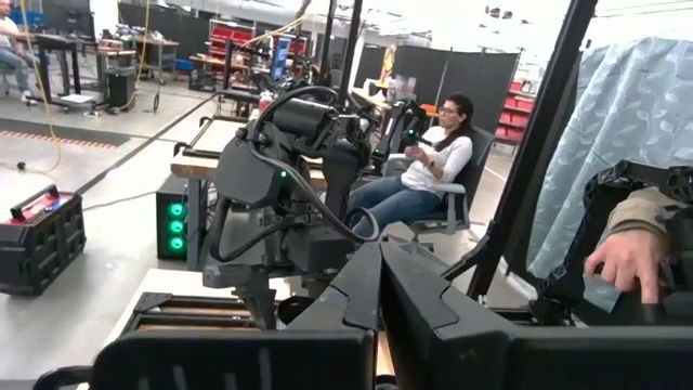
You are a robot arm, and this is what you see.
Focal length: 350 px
does pixel [116, 91] sit further than 3 m away from the lens
Write 1 for yes and 0 for no. 1
Compute the depth of pixel [426, 151] in camera coordinates. Answer in a sentence. Measured from the camera, pixel [426, 151] is 2.29 m away.
Looking at this photo, what's the depth of pixel [60, 90]? Answer in a sentence. Pixel [60, 90] appears at a camera distance of 4.68 m.
Find the distance between pixel [141, 130] and the camera. Answer in a sentence. Looking through the camera, pixel [141, 130] is about 4.47 m away.
Please report the distance between the lens and pixel [242, 308]. Answer in a sentence. From the viewpoint of this photo, pixel [242, 308] is 0.78 m away.
